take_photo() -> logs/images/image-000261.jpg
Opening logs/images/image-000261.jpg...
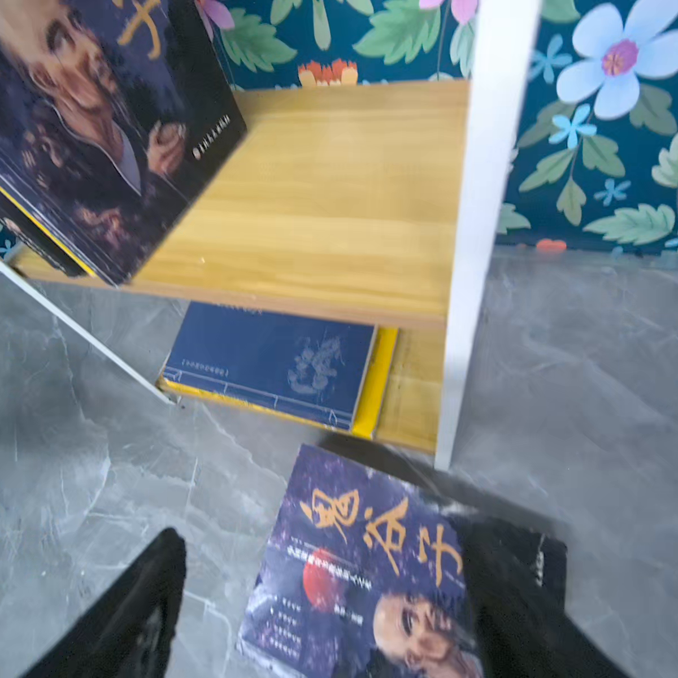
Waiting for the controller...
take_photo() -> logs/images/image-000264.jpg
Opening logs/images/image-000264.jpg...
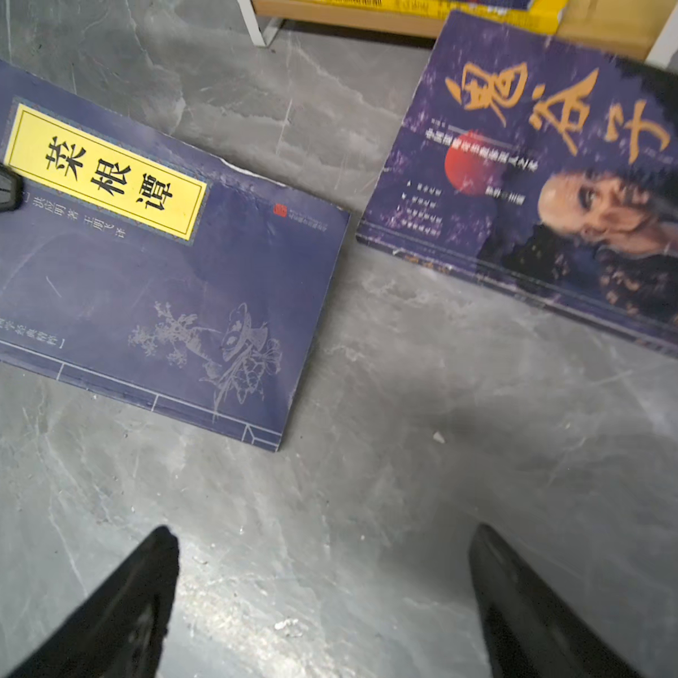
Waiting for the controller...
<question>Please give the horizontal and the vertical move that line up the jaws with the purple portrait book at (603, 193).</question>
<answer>Right by 15.8 cm / up by 5.4 cm.</answer>
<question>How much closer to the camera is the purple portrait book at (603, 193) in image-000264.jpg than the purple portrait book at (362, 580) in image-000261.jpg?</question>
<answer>7.7 cm.</answer>
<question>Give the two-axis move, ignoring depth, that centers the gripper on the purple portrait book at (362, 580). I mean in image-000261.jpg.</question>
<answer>Right by 3.5 cm / down by 20.1 cm.</answer>
